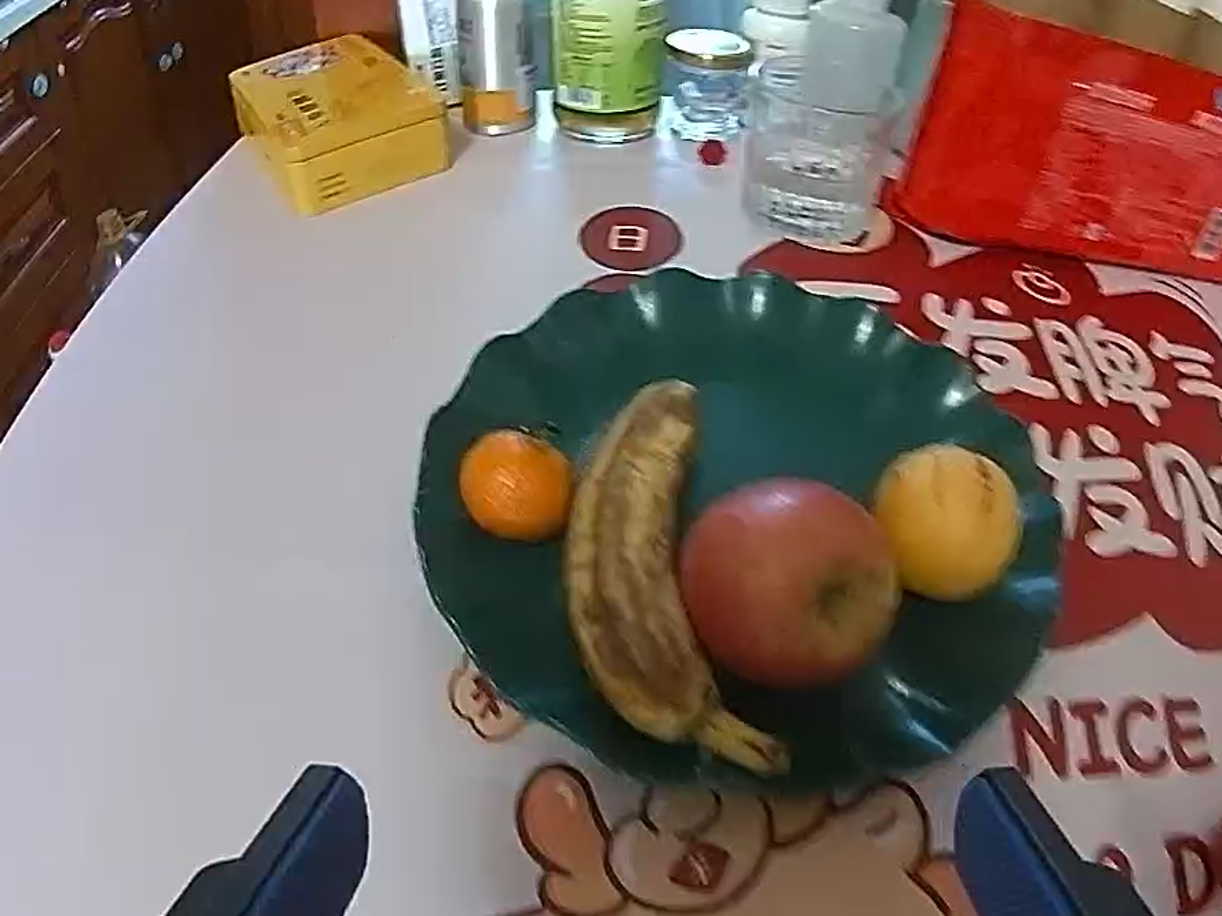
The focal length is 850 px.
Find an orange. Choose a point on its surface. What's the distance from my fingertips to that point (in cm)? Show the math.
Where the fingertips would meet: pixel (649, 775), depth ~ 13.1 cm
Orange: pixel (949, 519), depth ~ 26.8 cm
Forward = object depth - fingertip depth = 26.8 - 13.1 = 13.7 cm
Right of the fingertips ~ 9.9 cm
Down from the fingertips ~ -4.6 cm
Total distance = sqrt(forward**2 + right**2 + down**2) = sqrt(13.7**2 + 9.9**2 + (-4.6)**2) = 17.5 cm
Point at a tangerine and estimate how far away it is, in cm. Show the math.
Location: (515, 485)
Edge pixels: (459, 479), (571, 492)
Size in pixels = sqrt((571 - 459)**2 + (492 - 479)**2) = 113 px
True size ~ 3.9 cm
Depth = focal length * true size / size in pixels = 850 * 3.9 / 113 = 29.3 cm
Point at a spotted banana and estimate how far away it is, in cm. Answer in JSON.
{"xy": [630, 558], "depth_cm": 26.5}
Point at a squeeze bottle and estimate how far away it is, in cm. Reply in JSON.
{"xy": [843, 21], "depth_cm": 43.0}
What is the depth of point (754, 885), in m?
0.24
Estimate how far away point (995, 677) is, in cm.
26.8
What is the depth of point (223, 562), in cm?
30.2
